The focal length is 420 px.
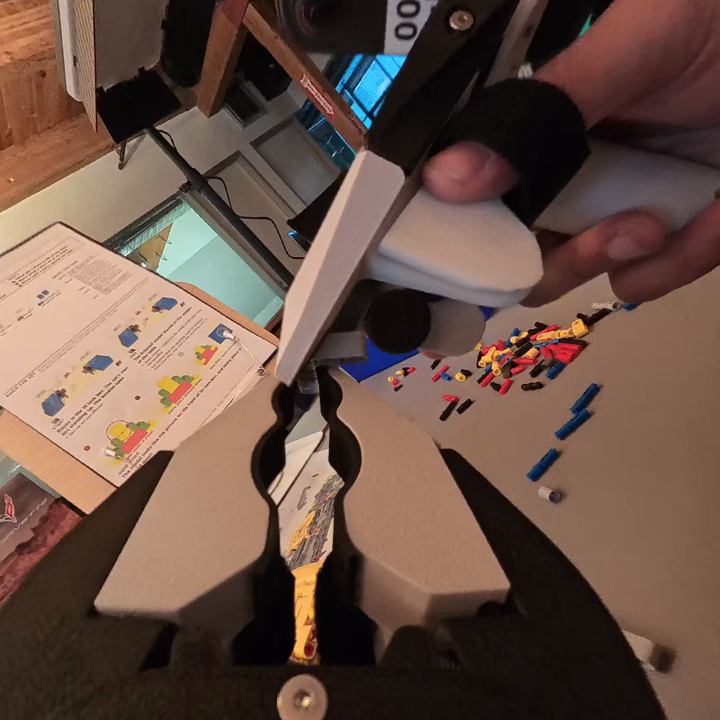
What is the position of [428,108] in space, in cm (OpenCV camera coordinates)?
(1.6, -6.4, 12.1)

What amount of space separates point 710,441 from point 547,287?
0.396 ft

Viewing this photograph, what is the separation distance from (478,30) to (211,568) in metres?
0.137

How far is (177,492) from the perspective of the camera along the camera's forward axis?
0.077 meters

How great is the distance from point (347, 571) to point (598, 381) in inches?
10.93

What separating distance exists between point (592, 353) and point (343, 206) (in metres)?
0.270

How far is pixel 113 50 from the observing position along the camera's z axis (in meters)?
0.712

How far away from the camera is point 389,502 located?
80 mm

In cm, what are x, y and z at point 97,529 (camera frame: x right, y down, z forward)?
(-4.7, 3.1, 6.8)

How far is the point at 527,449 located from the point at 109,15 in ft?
2.758

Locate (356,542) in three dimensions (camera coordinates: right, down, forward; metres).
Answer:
(-0.001, 0.032, 0.071)

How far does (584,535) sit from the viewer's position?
0.214 metres

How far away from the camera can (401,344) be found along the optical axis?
6.80 inches

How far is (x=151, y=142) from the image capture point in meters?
4.516

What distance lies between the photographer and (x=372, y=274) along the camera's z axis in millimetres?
123

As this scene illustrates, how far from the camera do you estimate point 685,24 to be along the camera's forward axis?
118 millimetres

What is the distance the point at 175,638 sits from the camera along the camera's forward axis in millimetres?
54
